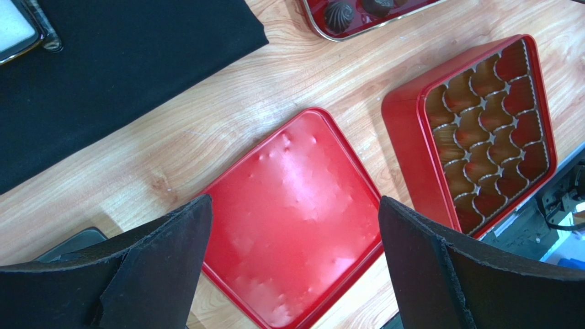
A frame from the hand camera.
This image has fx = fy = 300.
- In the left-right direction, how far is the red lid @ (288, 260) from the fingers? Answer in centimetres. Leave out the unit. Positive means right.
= -0.8
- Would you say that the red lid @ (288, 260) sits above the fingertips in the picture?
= no
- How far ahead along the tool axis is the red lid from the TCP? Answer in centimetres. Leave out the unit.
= 4.1
